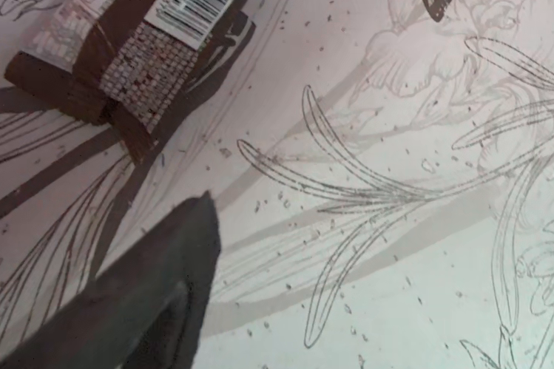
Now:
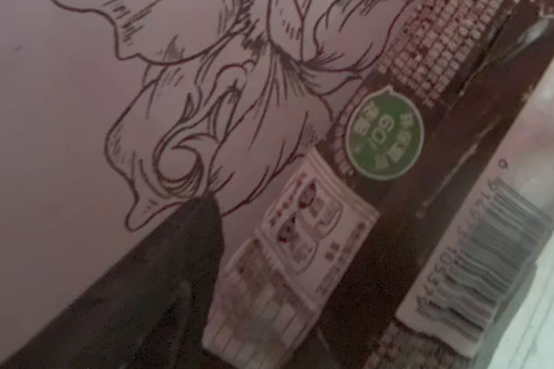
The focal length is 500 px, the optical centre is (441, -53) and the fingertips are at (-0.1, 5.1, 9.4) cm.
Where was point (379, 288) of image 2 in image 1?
[135, 6]
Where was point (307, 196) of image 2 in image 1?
out of view
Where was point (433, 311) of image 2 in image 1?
[167, 17]
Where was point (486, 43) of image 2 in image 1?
out of view
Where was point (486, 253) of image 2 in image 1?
out of view
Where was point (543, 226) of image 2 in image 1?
out of view
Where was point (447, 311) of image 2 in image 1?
[176, 20]
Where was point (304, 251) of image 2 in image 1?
out of view
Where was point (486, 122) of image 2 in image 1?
out of view
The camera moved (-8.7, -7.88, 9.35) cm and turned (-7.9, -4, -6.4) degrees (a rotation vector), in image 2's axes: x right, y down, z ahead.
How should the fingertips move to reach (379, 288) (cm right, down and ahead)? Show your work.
Same point in image 1: (135, 6)
Lens distortion: small
With the camera's turn undone = (135, 6) rotated by (7.9, 4, 6.4) degrees = (181, -95)
Parallax in y = -95 − 288 = -383 px
Pixels from centre = -95 − (-53) = -42 px
Depth = (focal length × move down − pixels from centre × move ahead) / parallax = (500 × (-7.88) − (-42) × 9.35) / (-383) = (-3940 − (-392.7)) / (-383) = -3547.3 / (-383) = 9.3 cm
Right of the camera ≈ -1.1 cm
Down from the camera ≈ 5.9 cm
From the fingertips = (right, down, depth) − fingertips = (-1.1, 5.9, 9.3) − (-0.1, 5.1, 9.4) = (-1.0, 0.8, -0.1) cm
Between the fingers? yes
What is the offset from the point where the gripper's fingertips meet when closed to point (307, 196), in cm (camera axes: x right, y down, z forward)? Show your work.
Same point in image 1: out of view, so can't triangulate
Depth ≈ 10.3 cm
Right of the camera ≈ -2.7 cm
Down from the camera ≈ 4.8 cm
From the fingertips = (right, down, depth) − fingertips = (-2.7, 4.8, 10.3) − (-0.1, 5.1, 9.4) = (-2.6, -0.3, 0.9) cm
Between the fingers? maybe
